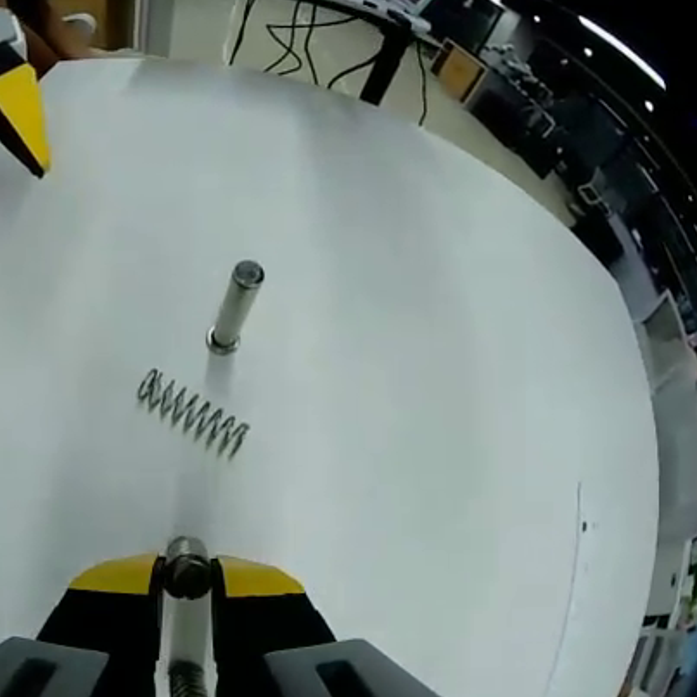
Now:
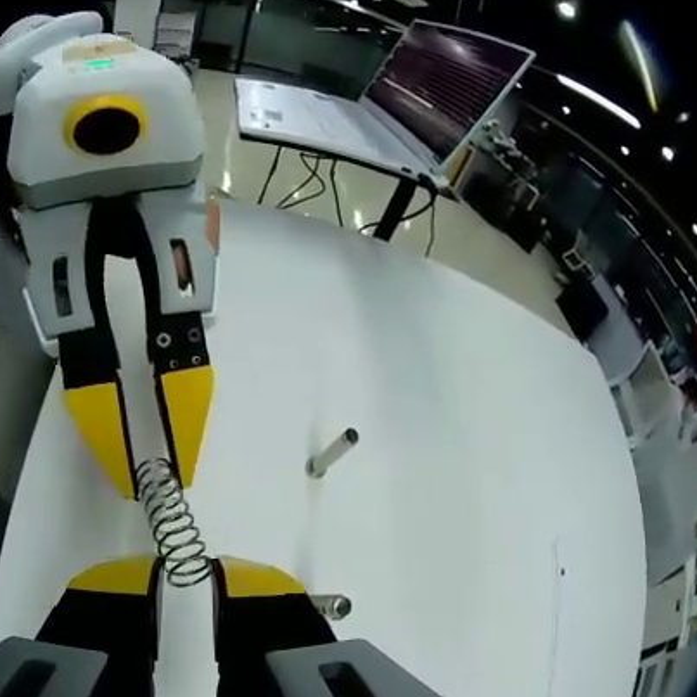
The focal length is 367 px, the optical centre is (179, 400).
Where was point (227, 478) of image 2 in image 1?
[86, 351]
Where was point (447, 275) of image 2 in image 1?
[443, 147]
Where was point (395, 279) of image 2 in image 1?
[373, 136]
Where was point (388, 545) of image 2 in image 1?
[342, 465]
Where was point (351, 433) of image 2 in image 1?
[252, 269]
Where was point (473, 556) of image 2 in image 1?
[475, 494]
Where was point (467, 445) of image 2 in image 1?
[471, 335]
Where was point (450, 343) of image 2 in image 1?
[446, 211]
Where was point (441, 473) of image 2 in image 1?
[433, 366]
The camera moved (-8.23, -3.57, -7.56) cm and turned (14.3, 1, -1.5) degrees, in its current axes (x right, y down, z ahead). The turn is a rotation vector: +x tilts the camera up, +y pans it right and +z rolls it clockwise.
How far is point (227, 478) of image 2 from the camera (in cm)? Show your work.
Same point in image 1: (86, 351)
Lens distortion: small
Corrected for the turn = (86, 351) rotated by (-14.3, -1, 1.5) degrees = (80, 441)
Disparity in x = 80 - 227 = -147 px
Pixels from centre = 80 - 179 = -99 px
Depth = (focal length * move right - pixels from centre * move ahead) / disparity = (367 * (-8.23) - (-99) * (-7.56)) / (-147) = (-3020.41 - 748.44) / (-147) = -3768.85 / (-147) = 25.6 cm
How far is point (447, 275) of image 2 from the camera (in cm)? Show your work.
Same point in image 1: (443, 147)
Lens distortion: too large to triangulate
Depth ≈ 44.6 cm
